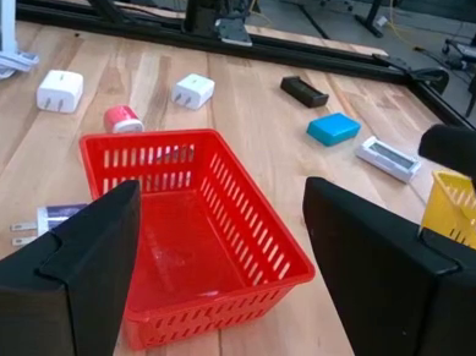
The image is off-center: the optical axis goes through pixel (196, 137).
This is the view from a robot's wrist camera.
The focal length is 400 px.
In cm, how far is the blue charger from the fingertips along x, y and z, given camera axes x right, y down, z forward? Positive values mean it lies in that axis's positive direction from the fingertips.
[15.3, -2.2, 36.0]

